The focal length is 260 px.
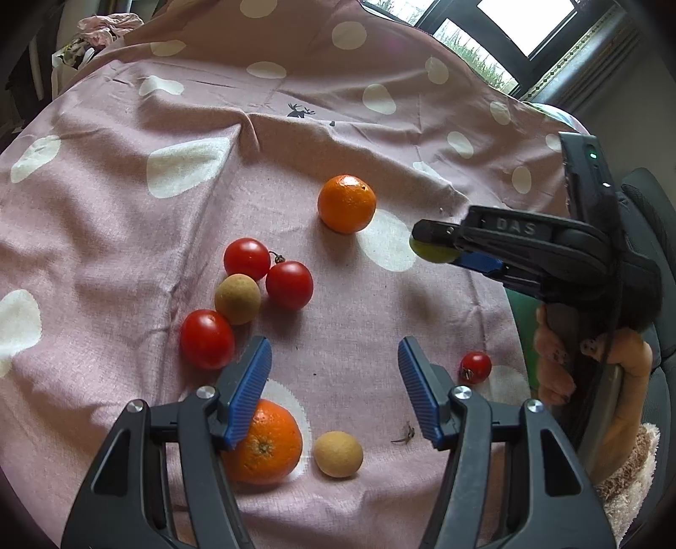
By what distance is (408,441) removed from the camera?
0.476 ft

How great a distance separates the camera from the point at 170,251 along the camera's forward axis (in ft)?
0.366

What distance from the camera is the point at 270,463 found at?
0.270 ft

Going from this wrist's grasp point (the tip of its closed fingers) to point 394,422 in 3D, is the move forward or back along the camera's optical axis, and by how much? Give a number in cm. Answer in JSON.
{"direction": "forward", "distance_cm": 1.9}

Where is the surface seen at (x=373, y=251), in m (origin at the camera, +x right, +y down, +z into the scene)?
(0.029, -0.021, 0.219)

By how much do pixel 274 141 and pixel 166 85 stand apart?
191 millimetres

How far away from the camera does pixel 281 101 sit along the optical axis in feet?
0.920

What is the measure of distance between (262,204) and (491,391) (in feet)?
0.827

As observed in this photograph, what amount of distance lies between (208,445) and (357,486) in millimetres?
87

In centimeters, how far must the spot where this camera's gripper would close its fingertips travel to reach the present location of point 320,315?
4.1

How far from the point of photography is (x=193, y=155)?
0.148 meters

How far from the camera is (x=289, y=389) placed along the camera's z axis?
0.136 meters

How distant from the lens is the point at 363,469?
11.8cm

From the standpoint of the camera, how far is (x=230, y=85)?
256 millimetres

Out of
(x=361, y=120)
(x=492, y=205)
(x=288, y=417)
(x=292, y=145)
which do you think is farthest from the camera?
(x=492, y=205)

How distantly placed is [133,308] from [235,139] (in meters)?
0.148

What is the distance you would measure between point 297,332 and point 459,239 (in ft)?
0.395

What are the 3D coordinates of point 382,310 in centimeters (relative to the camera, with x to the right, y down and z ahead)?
(3.3, 2.6, 19.2)

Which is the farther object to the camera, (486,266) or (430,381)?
(486,266)

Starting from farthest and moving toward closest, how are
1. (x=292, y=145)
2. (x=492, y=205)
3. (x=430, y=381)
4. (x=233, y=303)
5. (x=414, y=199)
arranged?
(x=492, y=205), (x=414, y=199), (x=292, y=145), (x=233, y=303), (x=430, y=381)

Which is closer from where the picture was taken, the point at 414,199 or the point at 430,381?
the point at 430,381

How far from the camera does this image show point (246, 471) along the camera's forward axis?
78 millimetres

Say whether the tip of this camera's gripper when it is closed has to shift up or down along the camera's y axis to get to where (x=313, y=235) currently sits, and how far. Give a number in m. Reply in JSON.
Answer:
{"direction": "up", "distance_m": 0.067}

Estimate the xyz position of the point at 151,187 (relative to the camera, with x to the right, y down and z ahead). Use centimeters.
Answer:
(-13.0, -6.2, 13.7)

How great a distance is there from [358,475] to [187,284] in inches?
5.45

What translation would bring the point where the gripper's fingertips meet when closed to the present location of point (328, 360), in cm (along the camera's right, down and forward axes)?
(-0.6, 1.8, 2.4)
